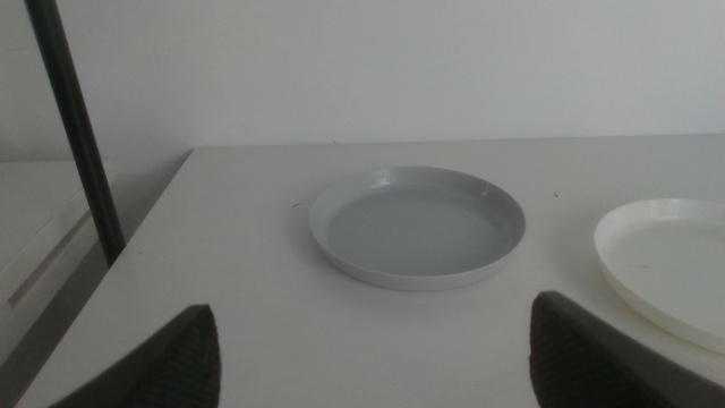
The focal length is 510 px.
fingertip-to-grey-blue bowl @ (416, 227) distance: 35.6 cm.
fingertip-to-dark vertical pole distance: 37.3 cm.
